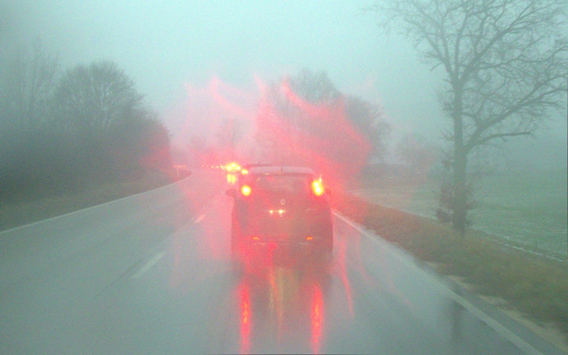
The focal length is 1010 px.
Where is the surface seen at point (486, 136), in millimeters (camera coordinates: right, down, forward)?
(6450, -1176, 32003)

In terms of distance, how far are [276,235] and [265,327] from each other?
1395 mm

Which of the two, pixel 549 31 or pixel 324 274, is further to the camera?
pixel 549 31

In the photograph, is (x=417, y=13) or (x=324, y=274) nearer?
(x=324, y=274)

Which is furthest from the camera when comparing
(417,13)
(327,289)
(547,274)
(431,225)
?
(417,13)

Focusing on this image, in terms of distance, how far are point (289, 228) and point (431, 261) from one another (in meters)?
2.27

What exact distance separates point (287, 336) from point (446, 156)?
18.1 metres

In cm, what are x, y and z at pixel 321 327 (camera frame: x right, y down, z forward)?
(60, 232, 1547)

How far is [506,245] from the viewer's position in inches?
670

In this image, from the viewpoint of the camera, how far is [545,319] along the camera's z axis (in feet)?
32.7

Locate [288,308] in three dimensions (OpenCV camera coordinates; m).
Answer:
(0.10, 2.04, 15.47)

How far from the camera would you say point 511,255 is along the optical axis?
15.0m

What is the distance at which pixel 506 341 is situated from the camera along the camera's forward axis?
28.9 ft

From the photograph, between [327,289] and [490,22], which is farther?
[490,22]

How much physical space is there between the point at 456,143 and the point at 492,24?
14.4 feet

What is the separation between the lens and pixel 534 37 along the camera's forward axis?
29352 millimetres

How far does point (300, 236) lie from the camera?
1545 cm

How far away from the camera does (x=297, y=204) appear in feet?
51.0

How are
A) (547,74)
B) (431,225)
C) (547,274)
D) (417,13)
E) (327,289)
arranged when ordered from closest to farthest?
1. (547,274)
2. (327,289)
3. (431,225)
4. (547,74)
5. (417,13)

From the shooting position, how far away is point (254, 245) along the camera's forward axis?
15.5 m

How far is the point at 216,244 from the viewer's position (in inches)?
611

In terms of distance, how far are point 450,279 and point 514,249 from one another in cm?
156

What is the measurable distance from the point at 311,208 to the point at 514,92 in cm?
1569
